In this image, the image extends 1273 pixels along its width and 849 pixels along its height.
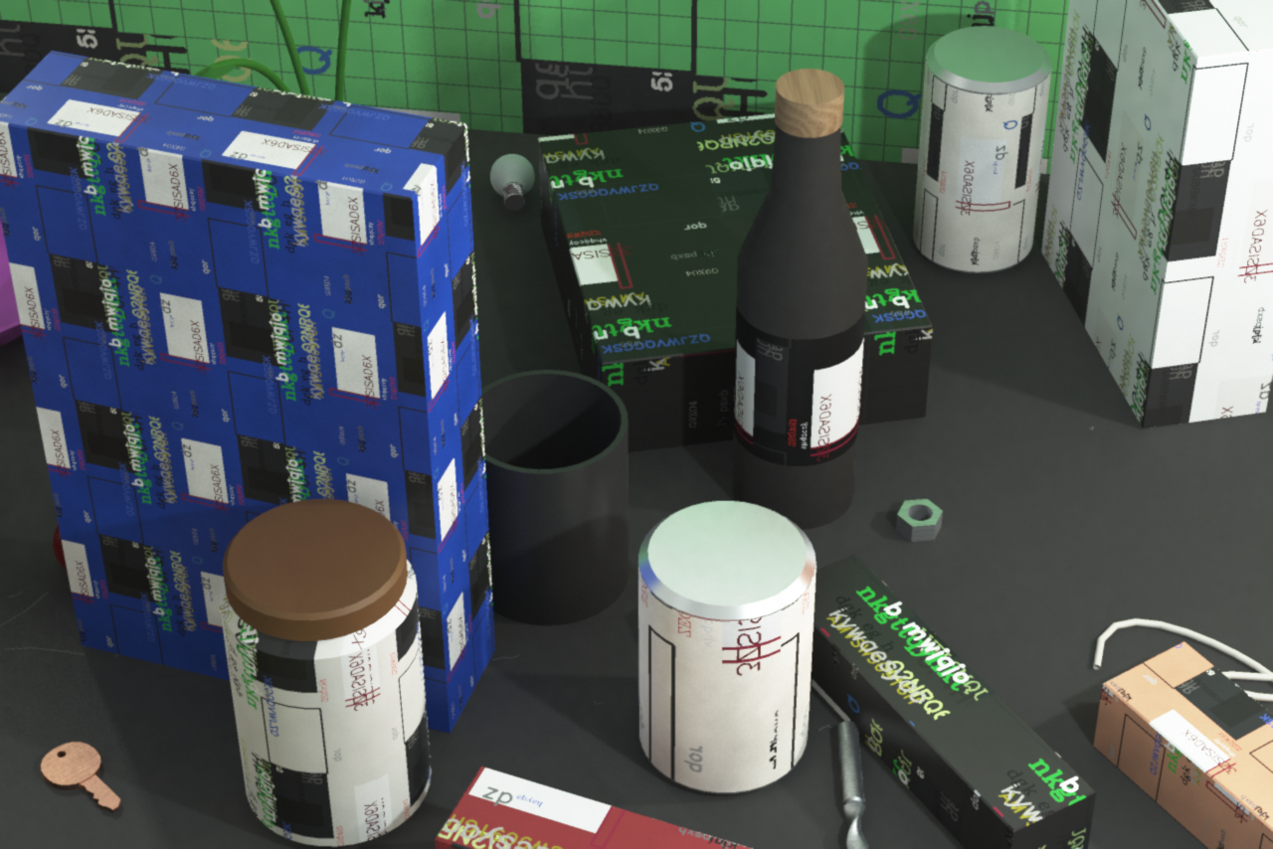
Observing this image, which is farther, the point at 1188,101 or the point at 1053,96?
the point at 1053,96

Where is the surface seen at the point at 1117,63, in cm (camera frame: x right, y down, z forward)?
(23.7, -17.8, 129.3)

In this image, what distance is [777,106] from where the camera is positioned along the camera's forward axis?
3.764 feet

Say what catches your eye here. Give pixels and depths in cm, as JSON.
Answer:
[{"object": "key", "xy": [79, 772], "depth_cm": 113.9}, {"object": "nut", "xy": [925, 522], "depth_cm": 125.5}]

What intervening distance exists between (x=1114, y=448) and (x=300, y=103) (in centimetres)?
48.6

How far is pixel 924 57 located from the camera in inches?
58.56

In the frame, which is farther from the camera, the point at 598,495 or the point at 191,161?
the point at 598,495

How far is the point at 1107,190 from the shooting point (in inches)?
52.38

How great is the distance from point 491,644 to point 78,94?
1.045ft

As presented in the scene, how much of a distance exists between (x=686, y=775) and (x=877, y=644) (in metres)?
0.10

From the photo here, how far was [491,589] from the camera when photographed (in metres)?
1.18

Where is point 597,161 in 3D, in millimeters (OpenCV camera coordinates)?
(-21, -142, 1416)

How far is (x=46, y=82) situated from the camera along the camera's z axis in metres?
1.05

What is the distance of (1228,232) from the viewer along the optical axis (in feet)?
4.12

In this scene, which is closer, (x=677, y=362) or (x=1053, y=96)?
(x=677, y=362)

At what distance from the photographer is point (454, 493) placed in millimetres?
1100

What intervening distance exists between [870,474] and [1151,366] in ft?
0.49

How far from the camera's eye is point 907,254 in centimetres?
144.7
